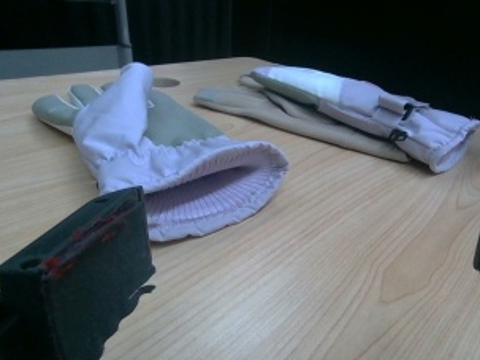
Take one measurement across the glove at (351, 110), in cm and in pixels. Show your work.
Real size ≈ 24.1 cm
Opposite edges: (250, 75), (464, 149)
Size in pixels = √((464 - 250)² + (149 - 75)²) = 226 px
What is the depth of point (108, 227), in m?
0.068
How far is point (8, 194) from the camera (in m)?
0.214
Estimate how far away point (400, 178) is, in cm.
29.5
